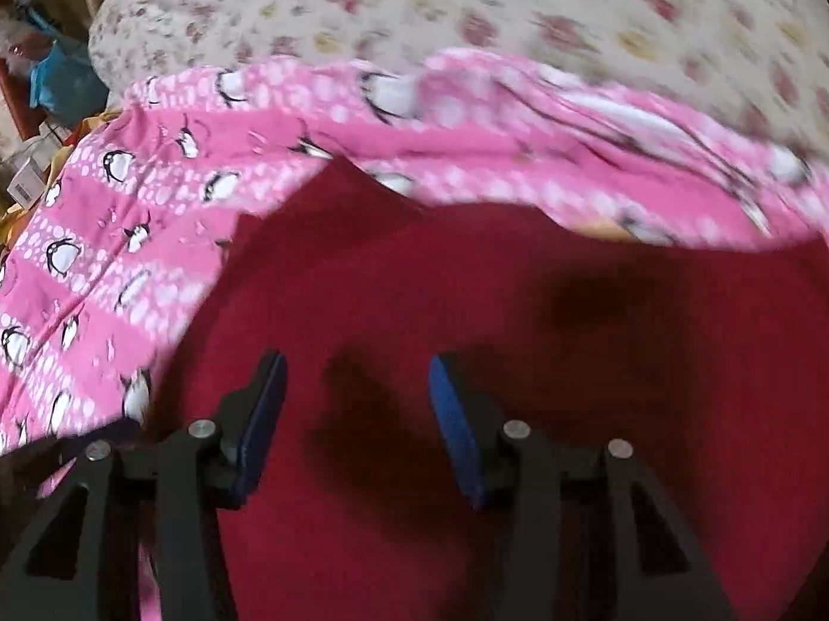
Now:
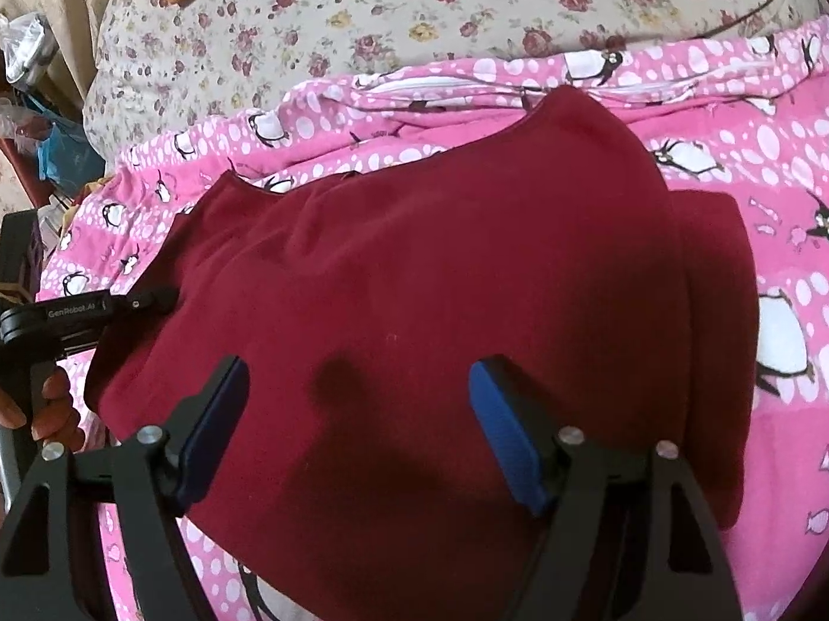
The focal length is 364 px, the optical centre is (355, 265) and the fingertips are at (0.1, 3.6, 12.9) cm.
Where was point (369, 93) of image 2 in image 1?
[563, 99]
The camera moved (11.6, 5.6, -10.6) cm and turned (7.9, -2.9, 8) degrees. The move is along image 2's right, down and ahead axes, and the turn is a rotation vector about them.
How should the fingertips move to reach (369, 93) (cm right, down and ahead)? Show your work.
In image 1: (563, 99)
Lens distortion: too large to triangulate
Depth: about 30.3 cm
Right of the camera: about 1.3 cm
Down from the camera: about -15.6 cm
From the fingertips = (right, down, depth) - fingertips = (1.3, -15.6, 30.3) - (0.1, 3.6, 12.9) = (1.2, -19.2, 17.4) cm
Would closing now pinch that exact spot? no
